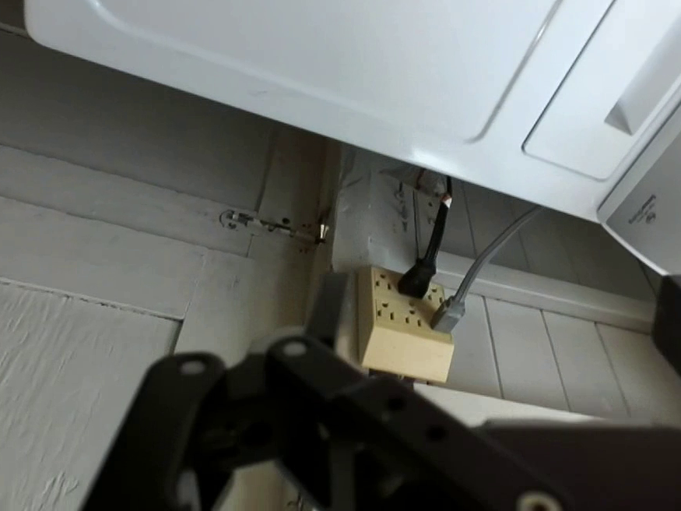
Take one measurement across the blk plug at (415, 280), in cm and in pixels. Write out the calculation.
Physical size ≈ 4.2 cm
Opposite edges: (408, 296), (425, 258)
Size in the image = √((425 − 408)² + (296 − 258)²) = 42 px
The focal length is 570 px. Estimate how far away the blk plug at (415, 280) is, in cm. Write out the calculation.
Distance from the camera = focal length × physical size / size in the image = 570 × 4.2 / 42 = 57.0 cm
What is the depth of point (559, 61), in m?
0.46
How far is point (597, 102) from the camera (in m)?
0.48
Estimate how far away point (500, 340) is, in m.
0.68
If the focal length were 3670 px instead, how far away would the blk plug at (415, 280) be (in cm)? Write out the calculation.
Distance from the camera = focal length × physical size / size in the image = 3670 × 4.2 / 42 = 367.0 cm
